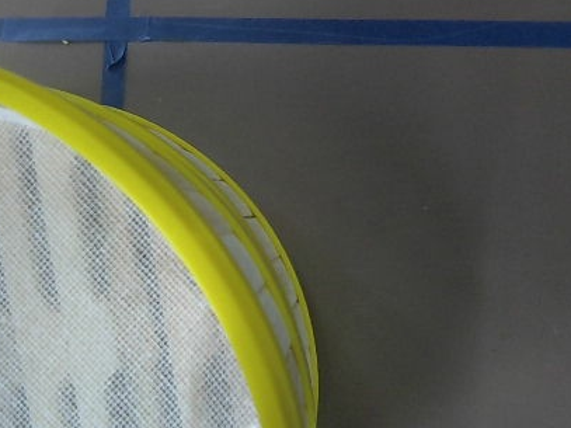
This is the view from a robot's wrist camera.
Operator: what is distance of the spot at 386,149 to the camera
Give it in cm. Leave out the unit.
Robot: 25.2
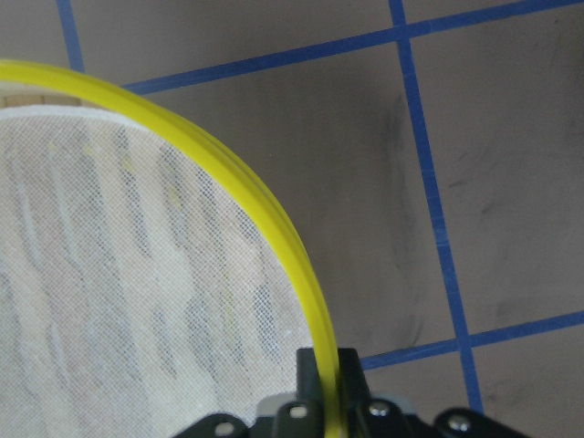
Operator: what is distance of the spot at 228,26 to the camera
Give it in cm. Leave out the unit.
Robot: 30.7
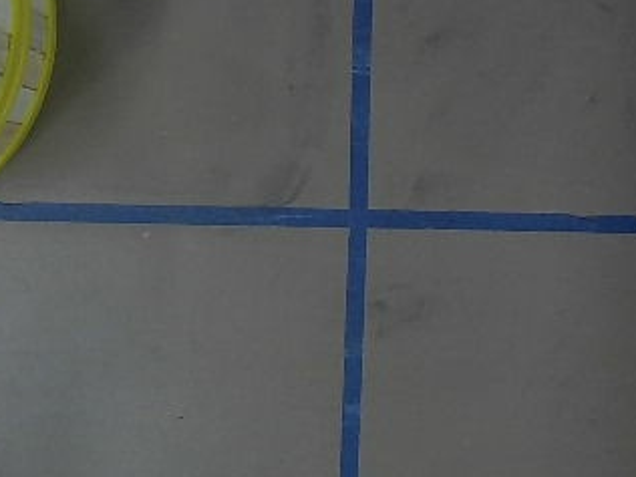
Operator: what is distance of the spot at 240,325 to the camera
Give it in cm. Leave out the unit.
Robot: 49.2
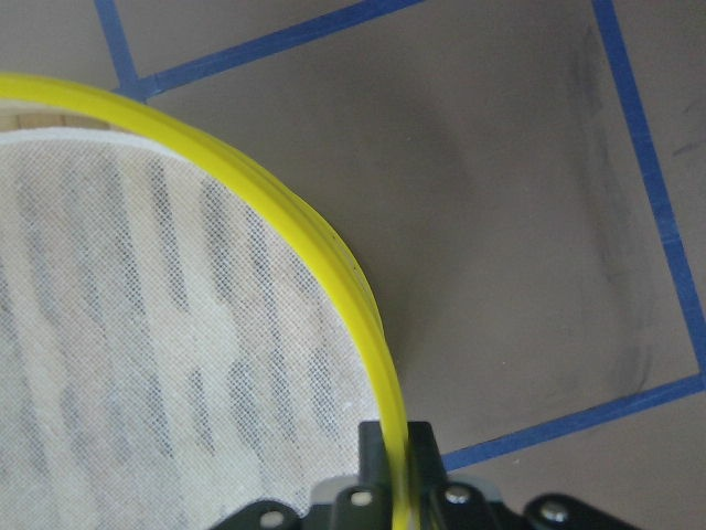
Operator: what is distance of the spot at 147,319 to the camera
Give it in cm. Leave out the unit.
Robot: 16.4
